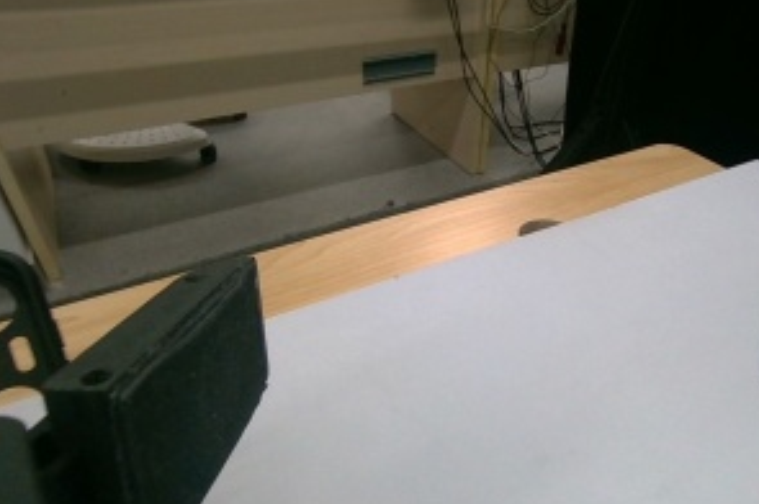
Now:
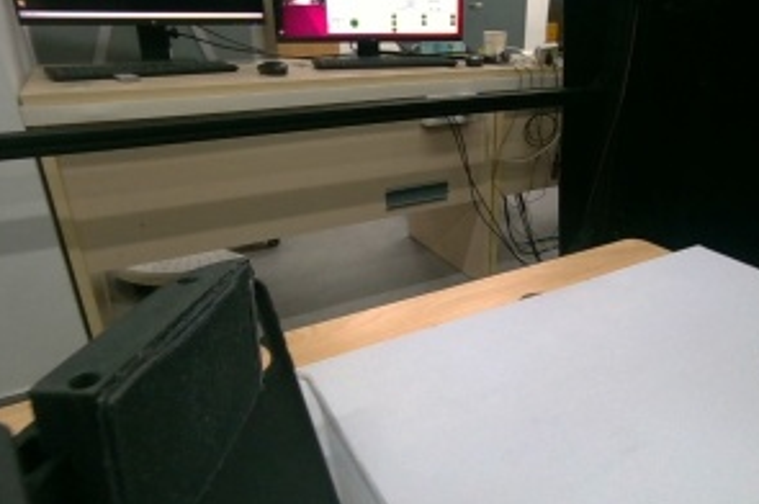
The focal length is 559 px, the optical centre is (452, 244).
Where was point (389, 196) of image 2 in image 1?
[367, 68]
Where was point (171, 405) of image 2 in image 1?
on the gripper
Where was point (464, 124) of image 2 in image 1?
out of view
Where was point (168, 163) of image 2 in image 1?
[88, 15]
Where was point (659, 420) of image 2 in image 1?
[727, 460]
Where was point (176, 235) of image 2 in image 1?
[109, 106]
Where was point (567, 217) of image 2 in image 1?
[574, 104]
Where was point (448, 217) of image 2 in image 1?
[436, 94]
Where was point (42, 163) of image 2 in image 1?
out of view
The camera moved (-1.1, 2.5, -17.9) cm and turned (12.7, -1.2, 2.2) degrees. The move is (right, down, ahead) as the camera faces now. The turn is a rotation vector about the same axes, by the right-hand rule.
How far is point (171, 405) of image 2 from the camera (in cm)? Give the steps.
Same point in image 1: it moves with the camera, so can't triangulate
Estimated depth ~ 6.7 cm
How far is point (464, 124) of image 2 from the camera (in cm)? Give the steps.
Same point in image 1: out of view, so can't triangulate
Estimated depth ~ 169.7 cm
